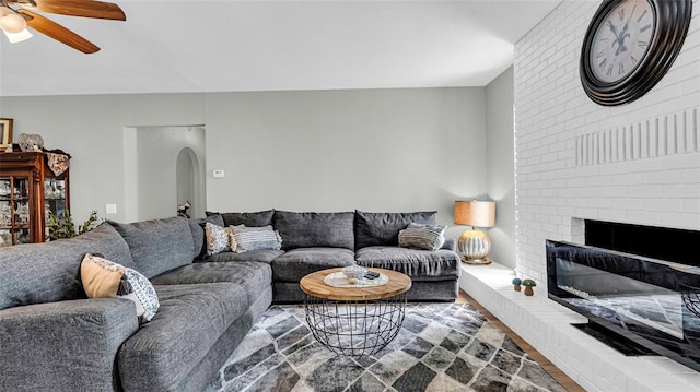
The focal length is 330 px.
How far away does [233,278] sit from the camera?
2463 millimetres

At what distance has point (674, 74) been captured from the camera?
5.30 feet

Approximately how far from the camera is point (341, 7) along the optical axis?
2.44 metres

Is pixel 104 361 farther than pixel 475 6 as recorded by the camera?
No

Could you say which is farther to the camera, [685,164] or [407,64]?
[407,64]

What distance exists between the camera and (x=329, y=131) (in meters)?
4.38

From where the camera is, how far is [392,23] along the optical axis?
8.75 feet

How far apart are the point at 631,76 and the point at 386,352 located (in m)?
2.17

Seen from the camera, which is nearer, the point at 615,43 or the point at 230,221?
the point at 615,43

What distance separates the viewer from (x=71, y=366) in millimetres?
1311

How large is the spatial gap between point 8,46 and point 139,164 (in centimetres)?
197

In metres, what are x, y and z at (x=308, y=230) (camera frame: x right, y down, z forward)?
(-0.47, 0.40, 3.86)

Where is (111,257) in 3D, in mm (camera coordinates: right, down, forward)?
(-1447, 371, 2027)

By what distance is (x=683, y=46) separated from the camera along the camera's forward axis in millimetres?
1573

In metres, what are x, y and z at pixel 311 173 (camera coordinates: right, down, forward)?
(-0.51, -0.30, 4.39)

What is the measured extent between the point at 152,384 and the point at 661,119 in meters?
2.64

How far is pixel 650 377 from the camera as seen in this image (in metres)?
1.46

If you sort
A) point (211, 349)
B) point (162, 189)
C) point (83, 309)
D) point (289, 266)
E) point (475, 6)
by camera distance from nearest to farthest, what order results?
1. point (83, 309)
2. point (211, 349)
3. point (475, 6)
4. point (289, 266)
5. point (162, 189)

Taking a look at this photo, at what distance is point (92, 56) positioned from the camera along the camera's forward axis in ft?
10.7

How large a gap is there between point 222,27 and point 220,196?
2276 millimetres

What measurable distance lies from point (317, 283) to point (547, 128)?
214 centimetres

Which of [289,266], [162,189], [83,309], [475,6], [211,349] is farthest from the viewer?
[162,189]

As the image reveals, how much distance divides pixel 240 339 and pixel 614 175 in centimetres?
258
